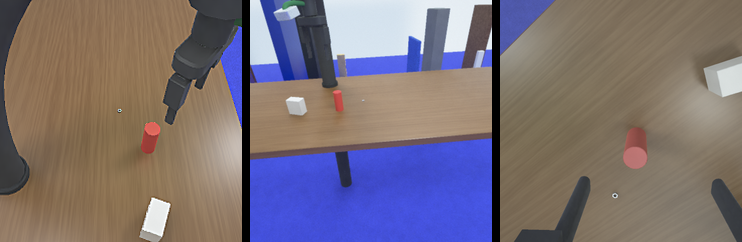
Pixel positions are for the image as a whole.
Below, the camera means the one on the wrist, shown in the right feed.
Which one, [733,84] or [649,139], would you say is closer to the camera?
[733,84]

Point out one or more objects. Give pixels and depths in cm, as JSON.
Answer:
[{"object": "nut", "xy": [614, 195], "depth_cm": 41.9}, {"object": "box", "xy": [737, 75], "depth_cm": 27.6}, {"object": "cylinder", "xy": [635, 148], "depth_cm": 29.8}]

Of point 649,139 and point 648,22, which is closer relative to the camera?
point 648,22

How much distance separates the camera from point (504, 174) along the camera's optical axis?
1.408ft

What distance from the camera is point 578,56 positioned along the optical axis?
1.156 ft

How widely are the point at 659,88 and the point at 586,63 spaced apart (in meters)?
0.125

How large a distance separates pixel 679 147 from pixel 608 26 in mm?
233

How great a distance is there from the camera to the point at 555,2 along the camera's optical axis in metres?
0.333

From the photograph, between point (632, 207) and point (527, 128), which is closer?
point (527, 128)

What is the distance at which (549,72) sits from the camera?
364 mm

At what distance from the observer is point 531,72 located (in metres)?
0.367

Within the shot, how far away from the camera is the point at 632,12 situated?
32.6cm

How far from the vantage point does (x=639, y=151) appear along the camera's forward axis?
0.978ft

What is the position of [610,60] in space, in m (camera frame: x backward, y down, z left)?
(-0.350, -0.096, 0.016)

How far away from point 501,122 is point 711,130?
14.48 inches

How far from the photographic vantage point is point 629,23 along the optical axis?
33.1 cm

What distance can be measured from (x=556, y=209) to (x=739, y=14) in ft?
1.537

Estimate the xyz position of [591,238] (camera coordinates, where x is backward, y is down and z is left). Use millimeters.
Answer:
(-457, 243, 61)
